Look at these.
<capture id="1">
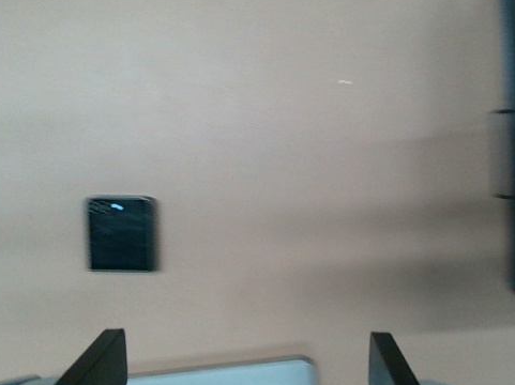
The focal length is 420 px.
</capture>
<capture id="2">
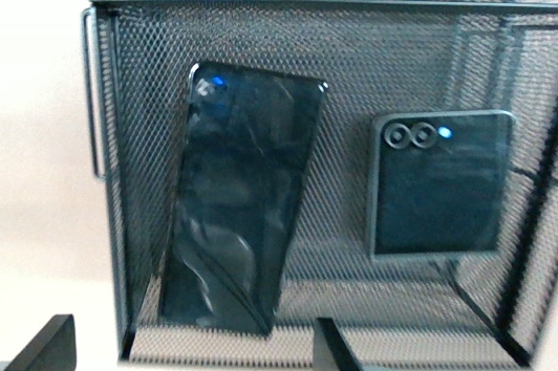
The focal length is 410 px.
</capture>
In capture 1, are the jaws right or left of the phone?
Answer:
Right
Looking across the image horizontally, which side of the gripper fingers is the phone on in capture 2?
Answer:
Right
